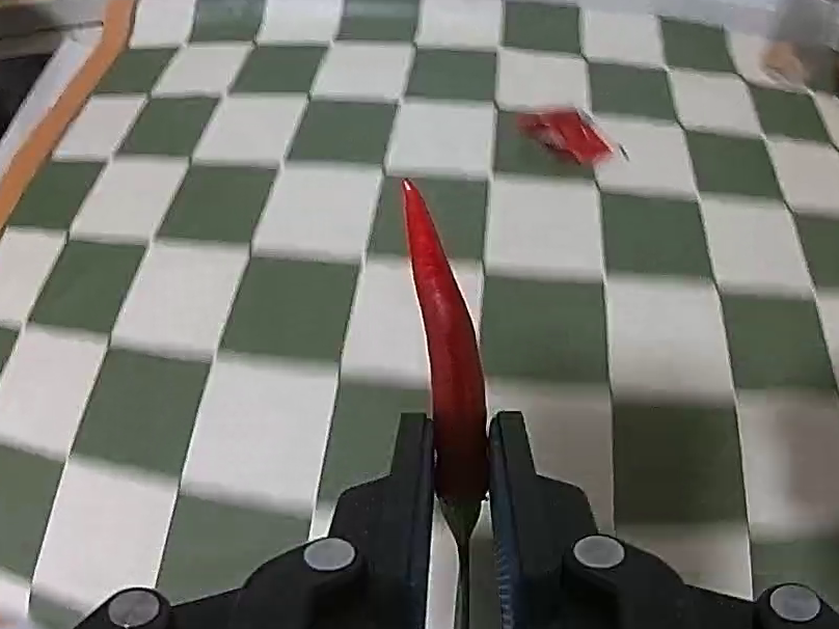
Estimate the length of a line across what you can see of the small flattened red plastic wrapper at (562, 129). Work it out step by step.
True size: about 7.3 cm
Endpoints: (529, 111), (613, 157)
Size in pixels = sqrt((613 - 529)^2 + (157 - 111)^2) = 96 px
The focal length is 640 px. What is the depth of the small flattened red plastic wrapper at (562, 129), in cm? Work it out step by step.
Depth = focal length * true size / size in pixels = 640 * 7.3 / 96 = 48.7 cm
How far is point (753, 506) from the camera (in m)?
0.30
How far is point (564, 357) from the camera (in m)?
0.35
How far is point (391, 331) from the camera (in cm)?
36.1
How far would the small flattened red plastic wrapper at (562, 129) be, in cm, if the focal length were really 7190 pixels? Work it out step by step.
Depth = focal length * true size / size in pixels = 7190 * 7.3 / 96 = 546.7 cm
